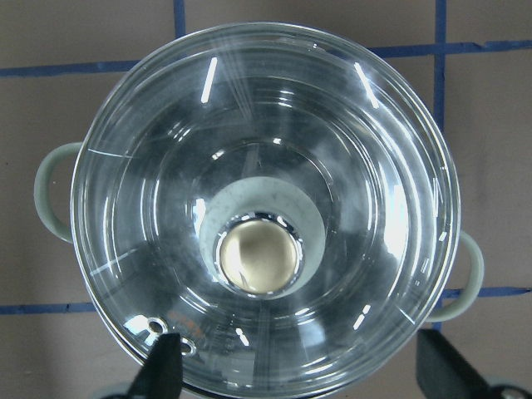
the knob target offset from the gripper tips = 2 cm left, 3 cm up, 3 cm forward
